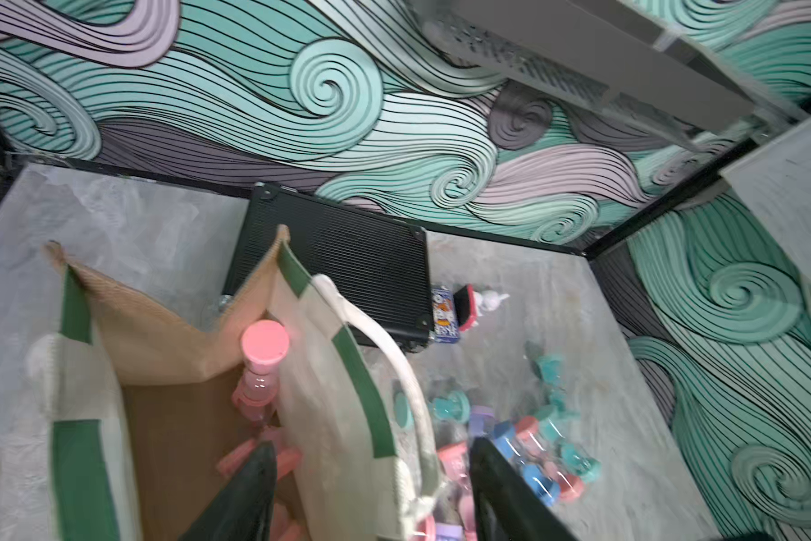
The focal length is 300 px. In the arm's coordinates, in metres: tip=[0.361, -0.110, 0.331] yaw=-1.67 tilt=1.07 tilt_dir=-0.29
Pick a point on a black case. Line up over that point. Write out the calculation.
Black case: at (353, 245)
Where the gripper would land: (279, 474)
Error right in the picture ≈ 0.060 m
Error up in the picture ≈ 0.284 m
Picture right, in the arm's axes = (cos(yaw), sin(yaw)) = (cos(-1.67), sin(-1.67)) = (-0.099, -0.995)
Picture up, in the arm's axes = (-sin(yaw), cos(yaw)) = (0.995, -0.099)
Move = error right × picture right + error up × picture up = 0.060 × (-0.099, -0.995) + 0.284 × (0.995, -0.099) = (0.277, -0.088) m
New position = tip + move = (0.361, -0.110) + (0.277, -0.088) = (0.638, -0.198) m
Distance to move = √(0.277² + (-0.088)²) = 0.291 m
Already lined up (within 0.02 m)? 0.291 ≥ 0.02, so no
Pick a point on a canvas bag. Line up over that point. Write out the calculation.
Canvas bag: at (112, 481)
Where the gripper would land: (279, 474)
Error right in the picture ≈ -0.105 m
Error up in the picture ≈ -0.007 m
Picture right, in the arm's axes = (cos(yaw), sin(yaw)) = (cos(-1.67), sin(-1.67)) = (-0.099, -0.995)
Picture up, in the arm's axes = (-sin(yaw), cos(yaw)) = (0.995, -0.099)
Move = error right × picture right + error up × picture up = -0.105 × (-0.099, -0.995) + (-0.007) × (0.995, -0.099) = (0.003, 0.105) m
New position = tip + move = (0.361, -0.110) + (0.003, 0.105) = (0.364, -0.005) m
Distance to move = √(0.003² + 0.105²) = 0.105 m
Already lined up (within 0.02 m)? 0.105 ≥ 0.02, so no
